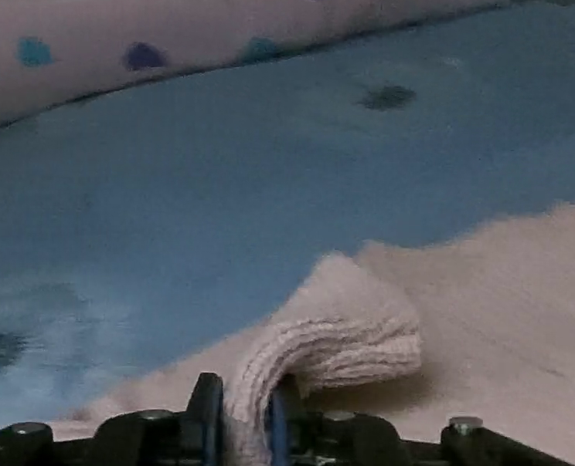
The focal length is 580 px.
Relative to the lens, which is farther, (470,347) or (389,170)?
(389,170)

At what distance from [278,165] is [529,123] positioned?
18.7 centimetres

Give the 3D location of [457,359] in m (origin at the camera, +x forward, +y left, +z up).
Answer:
(0.217, -0.067, -0.049)

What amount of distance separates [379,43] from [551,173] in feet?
1.045

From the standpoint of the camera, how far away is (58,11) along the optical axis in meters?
0.532

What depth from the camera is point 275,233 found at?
337 mm

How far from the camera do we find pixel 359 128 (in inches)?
17.26

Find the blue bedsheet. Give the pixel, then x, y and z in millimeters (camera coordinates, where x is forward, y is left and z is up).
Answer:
[93, 201], at (421, 146, 25)

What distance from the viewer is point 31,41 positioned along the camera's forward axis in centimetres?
54.6

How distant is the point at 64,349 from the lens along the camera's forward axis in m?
0.281

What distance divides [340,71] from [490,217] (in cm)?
29.2

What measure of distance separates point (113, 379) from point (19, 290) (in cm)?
12.8

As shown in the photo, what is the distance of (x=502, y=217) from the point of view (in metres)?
0.301

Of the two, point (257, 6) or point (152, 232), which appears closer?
point (152, 232)

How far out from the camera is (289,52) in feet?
1.978

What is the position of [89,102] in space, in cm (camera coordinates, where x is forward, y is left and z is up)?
(61.0, 22.0, 14.8)

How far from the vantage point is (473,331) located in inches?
9.02

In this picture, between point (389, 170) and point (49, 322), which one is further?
point (389, 170)
